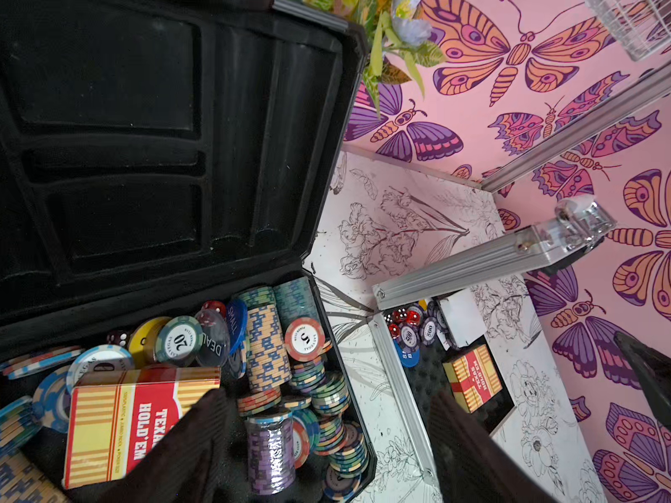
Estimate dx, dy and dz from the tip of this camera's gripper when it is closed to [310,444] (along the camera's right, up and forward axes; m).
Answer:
(-0.021, -0.116, 0.163)

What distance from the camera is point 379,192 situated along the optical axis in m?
0.523

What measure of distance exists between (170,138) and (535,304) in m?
0.816

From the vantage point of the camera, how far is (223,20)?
0.162m

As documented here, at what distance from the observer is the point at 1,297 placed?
0.190 metres

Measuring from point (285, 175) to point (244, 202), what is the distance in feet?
0.151

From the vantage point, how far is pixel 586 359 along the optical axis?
24.05 inches

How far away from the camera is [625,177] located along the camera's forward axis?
1.884 feet

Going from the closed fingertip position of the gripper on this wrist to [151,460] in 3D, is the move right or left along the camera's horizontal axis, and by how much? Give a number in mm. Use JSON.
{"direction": "left", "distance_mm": 41}

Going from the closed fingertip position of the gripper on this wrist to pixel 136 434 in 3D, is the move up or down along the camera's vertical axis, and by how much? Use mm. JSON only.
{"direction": "down", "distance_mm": 73}

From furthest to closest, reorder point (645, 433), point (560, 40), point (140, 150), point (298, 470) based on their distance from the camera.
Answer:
point (645, 433), point (560, 40), point (298, 470), point (140, 150)

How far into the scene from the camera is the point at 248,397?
249 mm

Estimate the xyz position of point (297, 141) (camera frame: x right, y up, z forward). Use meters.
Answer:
(-0.034, 0.091, 0.247)

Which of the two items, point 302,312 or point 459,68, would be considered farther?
point 459,68

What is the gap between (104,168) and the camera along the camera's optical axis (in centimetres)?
18.4

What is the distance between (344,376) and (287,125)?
238mm

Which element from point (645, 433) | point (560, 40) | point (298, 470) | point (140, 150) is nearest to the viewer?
point (140, 150)

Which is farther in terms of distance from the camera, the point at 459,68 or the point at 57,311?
the point at 459,68

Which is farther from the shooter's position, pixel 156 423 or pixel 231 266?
pixel 231 266

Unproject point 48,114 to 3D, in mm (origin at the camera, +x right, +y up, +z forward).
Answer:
(-162, 73, 154)

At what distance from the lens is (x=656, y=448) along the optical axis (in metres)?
0.523

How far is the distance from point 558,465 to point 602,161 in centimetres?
56.7

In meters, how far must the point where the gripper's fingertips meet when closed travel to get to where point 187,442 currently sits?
0.043

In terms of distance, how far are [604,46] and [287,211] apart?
597 mm

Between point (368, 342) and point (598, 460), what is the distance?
0.587m

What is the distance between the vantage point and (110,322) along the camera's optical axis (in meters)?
0.213

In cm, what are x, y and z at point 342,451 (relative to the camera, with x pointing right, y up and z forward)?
(0.6, -17.7, 26.9)
